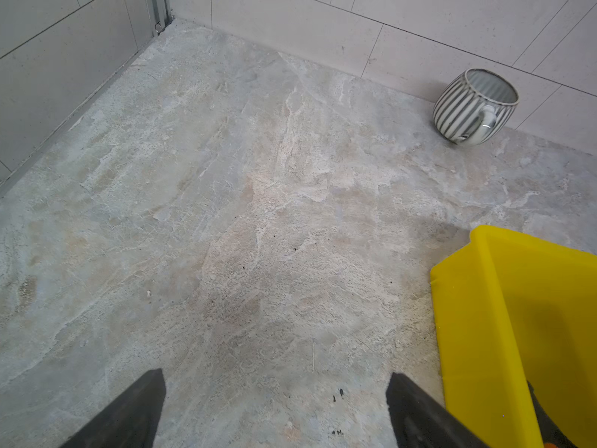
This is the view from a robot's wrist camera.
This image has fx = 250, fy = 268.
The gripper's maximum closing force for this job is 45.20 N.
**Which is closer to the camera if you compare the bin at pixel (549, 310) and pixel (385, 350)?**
pixel (385, 350)

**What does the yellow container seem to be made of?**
It seems to be made of plastic.

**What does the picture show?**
A striped mug lies on a mottled grey stone-look surface near a tiled wall, with a yellow bin to the right and dark gripper fingers at the bottom edge.

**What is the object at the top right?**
A striped mug

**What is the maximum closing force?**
The maximum closing force is 45.20 N.

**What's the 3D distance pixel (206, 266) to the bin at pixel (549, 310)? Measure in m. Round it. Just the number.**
0.38

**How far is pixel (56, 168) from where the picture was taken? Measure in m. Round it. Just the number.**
0.24

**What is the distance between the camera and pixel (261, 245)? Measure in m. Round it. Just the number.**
0.26

